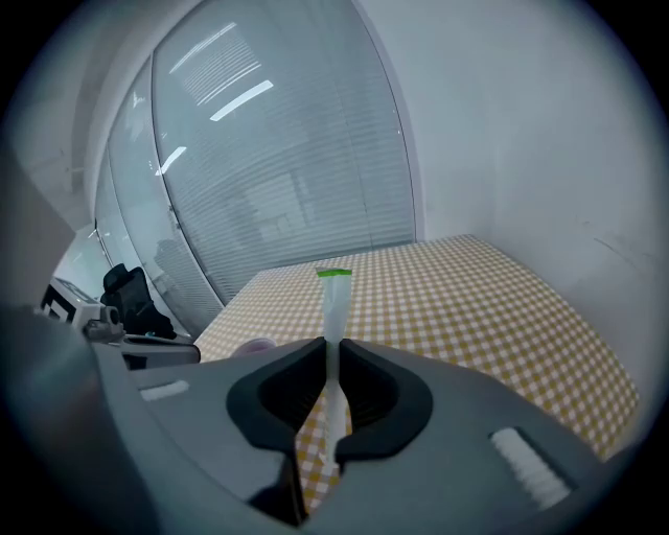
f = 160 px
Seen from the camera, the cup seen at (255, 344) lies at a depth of 170 millimetres.
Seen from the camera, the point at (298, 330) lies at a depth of 271 millimetres.
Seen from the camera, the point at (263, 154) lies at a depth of 425 millimetres.
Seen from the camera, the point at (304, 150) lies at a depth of 409 millimetres.
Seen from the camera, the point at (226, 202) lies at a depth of 525 millimetres.
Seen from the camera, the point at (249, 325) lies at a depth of 308 millimetres.
